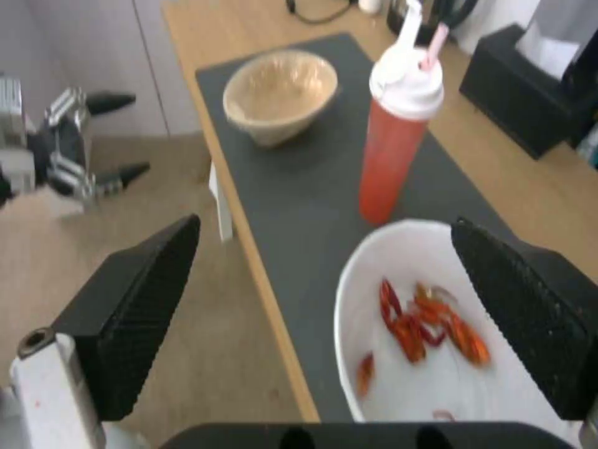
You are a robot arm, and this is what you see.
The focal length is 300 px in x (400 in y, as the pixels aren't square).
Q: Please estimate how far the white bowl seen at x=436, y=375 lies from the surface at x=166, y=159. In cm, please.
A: 152.9 cm
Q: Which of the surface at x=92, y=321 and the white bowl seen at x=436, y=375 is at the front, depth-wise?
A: the surface at x=92, y=321
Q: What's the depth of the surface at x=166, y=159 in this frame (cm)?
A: 158.0 cm
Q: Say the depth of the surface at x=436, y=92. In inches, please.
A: 14.0 in
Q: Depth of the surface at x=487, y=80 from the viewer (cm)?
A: 62.9 cm
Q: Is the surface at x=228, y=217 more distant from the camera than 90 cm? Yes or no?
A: yes
